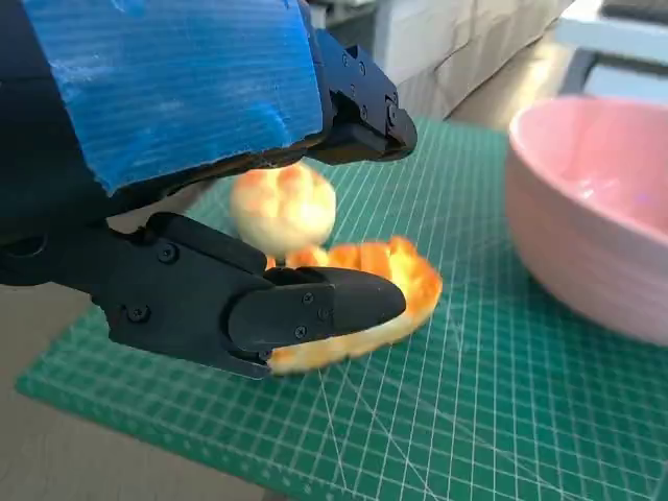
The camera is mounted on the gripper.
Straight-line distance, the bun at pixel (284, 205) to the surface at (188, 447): 0.144 m.
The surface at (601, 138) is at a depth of 0.296 m.
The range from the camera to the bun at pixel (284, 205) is 0.258 m.
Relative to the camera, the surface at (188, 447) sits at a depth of 0.180 m.
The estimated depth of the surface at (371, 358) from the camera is 0.223 m.
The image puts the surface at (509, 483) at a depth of 0.179 m.
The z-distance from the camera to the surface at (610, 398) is 0.215 m.
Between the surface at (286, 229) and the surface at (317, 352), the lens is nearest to the surface at (317, 352).
